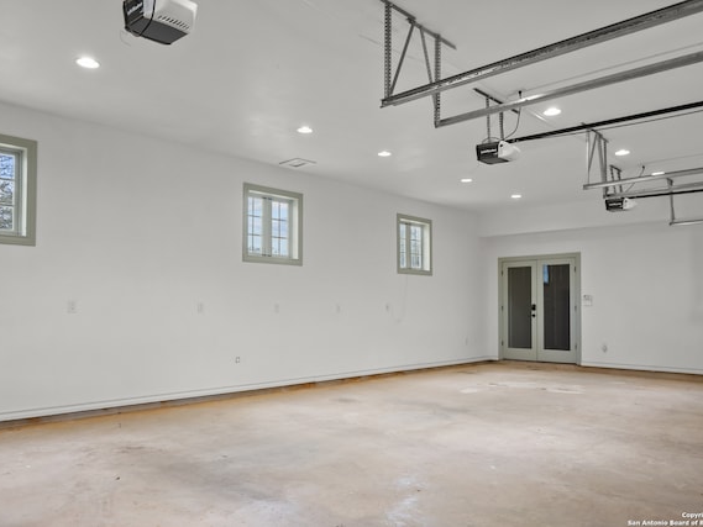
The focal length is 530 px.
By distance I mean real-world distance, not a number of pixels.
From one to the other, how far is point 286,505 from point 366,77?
3414mm

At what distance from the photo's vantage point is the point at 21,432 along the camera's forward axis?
491cm

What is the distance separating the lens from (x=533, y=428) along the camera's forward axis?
531 cm

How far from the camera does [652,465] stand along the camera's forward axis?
408cm

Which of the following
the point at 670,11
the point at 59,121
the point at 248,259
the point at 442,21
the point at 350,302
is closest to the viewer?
the point at 670,11

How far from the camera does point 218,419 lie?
18.5 ft

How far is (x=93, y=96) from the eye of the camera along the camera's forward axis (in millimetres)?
5085

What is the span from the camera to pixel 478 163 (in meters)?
7.47

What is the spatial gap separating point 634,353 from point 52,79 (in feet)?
32.3

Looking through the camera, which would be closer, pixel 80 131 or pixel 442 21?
pixel 442 21

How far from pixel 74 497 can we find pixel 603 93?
5.29 m

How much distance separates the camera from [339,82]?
4.73 metres

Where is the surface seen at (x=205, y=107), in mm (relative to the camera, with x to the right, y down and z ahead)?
(-1475, -1574, 5376)

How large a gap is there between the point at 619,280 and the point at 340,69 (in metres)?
7.78

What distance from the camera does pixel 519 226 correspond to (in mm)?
10978

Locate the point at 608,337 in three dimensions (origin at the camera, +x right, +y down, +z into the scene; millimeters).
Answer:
(4789, 1383, 10097)

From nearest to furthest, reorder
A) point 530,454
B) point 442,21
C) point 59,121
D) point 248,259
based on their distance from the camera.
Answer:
1. point 442,21
2. point 530,454
3. point 59,121
4. point 248,259

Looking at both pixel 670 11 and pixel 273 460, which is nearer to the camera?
pixel 670 11

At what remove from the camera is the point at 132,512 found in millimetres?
3064

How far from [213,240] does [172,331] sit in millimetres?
1275

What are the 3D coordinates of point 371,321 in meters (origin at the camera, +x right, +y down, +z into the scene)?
(0.33, 0.97, 8.98)

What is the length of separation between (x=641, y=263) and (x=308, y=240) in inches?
243

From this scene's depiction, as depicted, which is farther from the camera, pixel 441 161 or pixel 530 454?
pixel 441 161
